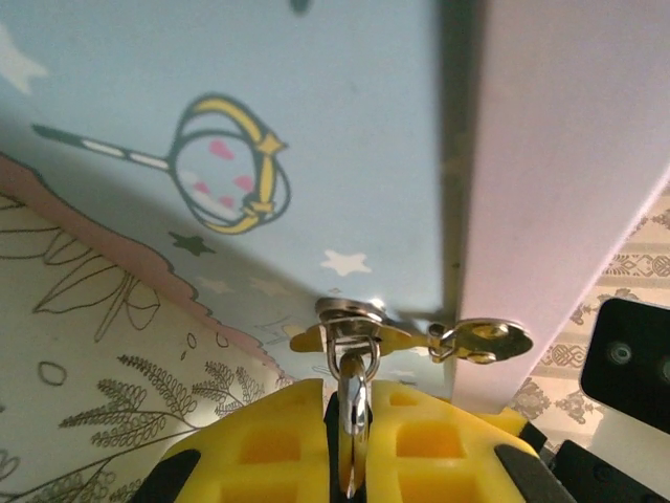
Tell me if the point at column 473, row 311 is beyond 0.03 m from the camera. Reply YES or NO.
YES
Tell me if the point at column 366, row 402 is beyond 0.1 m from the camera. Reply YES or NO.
NO
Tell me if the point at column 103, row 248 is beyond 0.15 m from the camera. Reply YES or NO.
NO
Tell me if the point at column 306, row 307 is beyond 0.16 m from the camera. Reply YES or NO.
NO
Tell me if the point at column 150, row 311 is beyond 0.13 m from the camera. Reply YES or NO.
NO
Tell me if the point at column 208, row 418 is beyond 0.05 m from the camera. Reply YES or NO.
YES
